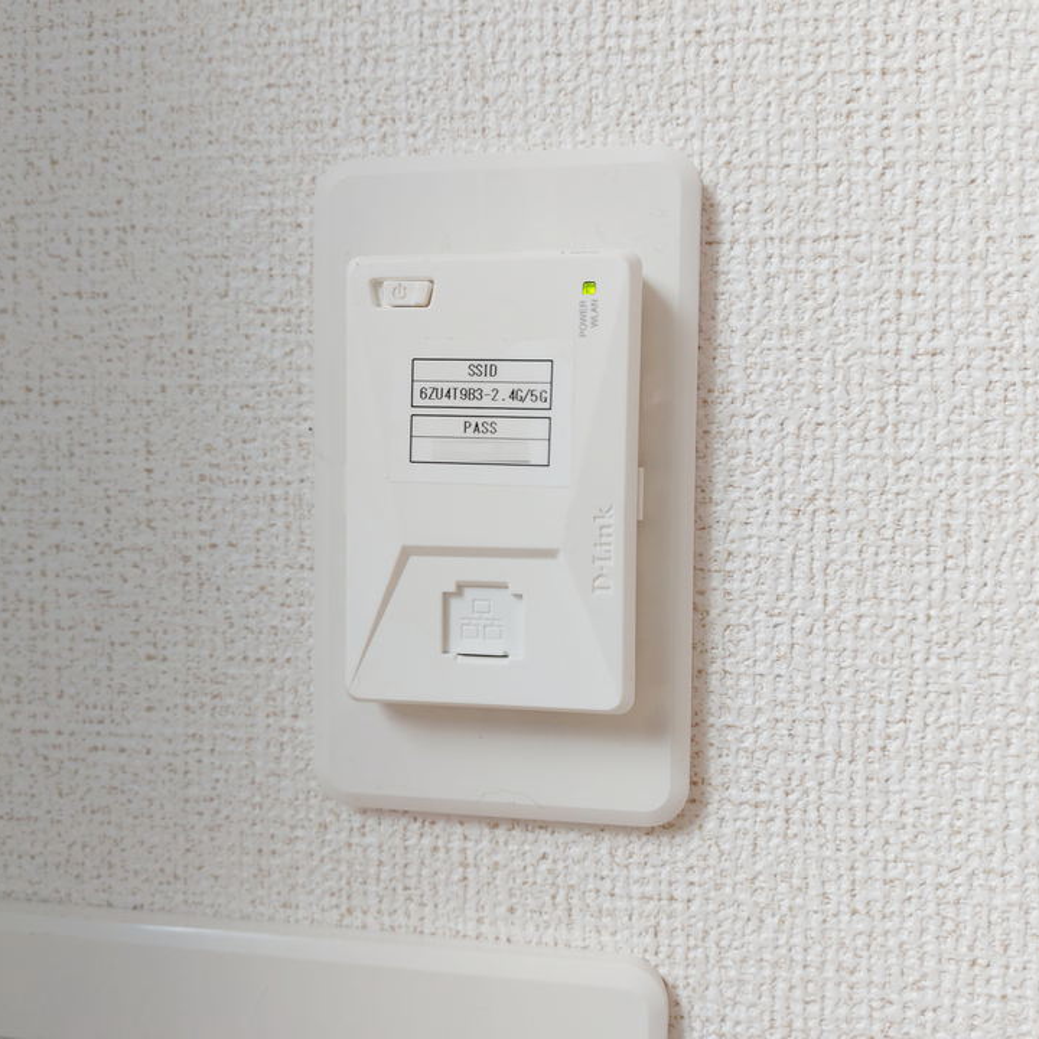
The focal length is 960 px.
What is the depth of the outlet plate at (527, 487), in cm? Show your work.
Endpoints: (506, 154), (506, 816)
Physical span ≈ 11.4 cm
Span in pixels = 816 - 154 = 662 px
Depth = focal length × physical span / span in pixels = 960 × 11.4 / 662 = 16.5 cm
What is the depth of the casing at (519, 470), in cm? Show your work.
Endpoints: (506, 154), (506, 816)
Physical span ≈ 11.4 cm
Span in pixels = 816 - 154 = 662 px
Depth = focal length × physical span / span in pixels = 960 × 11.4 / 662 = 16.5 cm
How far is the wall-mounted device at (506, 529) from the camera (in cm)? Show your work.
Endpoints: (506, 154), (506, 818)
Physical span ≈ 11.5 cm
Span in pixels = 818 - 154 = 664 px
Depth = focal length × physical span / span in pixels = 960 × 11.5 / 664 = 16.6 cm
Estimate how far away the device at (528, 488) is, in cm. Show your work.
Endpoints: (507, 156), (507, 816)
Physical span ≈ 11.4 cm
Span in pixels = 816 - 156 = 660 px
Depth = focal length × physical span / span in pixels = 960 × 11.4 / 660 = 16.6 cm
